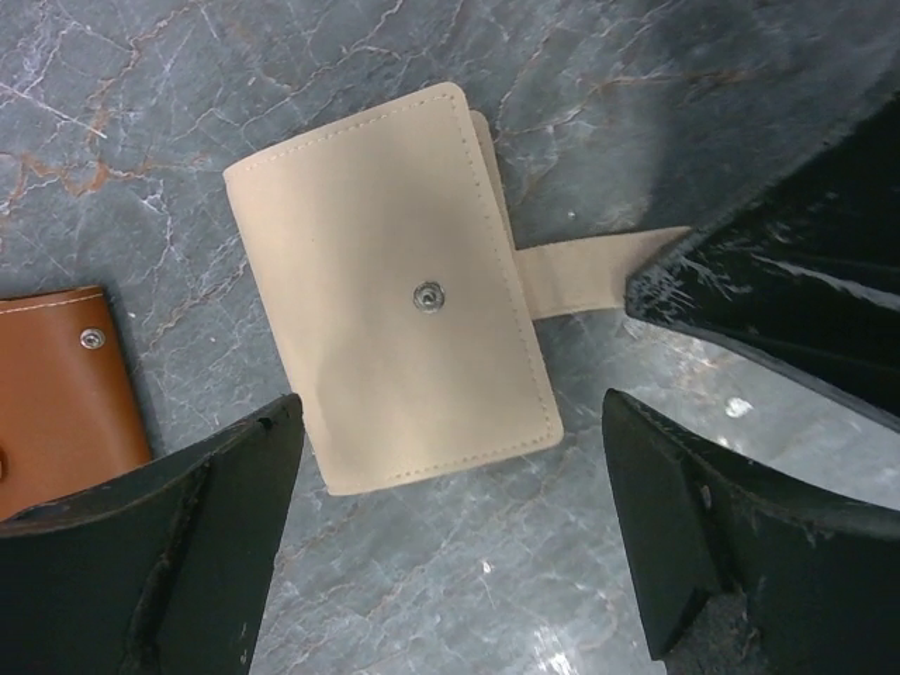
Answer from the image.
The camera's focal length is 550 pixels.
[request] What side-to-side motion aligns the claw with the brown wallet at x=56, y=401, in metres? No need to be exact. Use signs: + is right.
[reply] -0.13
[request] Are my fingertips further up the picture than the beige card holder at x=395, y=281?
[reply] no
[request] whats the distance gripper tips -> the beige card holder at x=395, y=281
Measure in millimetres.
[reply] 39
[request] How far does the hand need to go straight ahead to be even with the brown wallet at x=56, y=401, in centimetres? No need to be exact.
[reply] 2
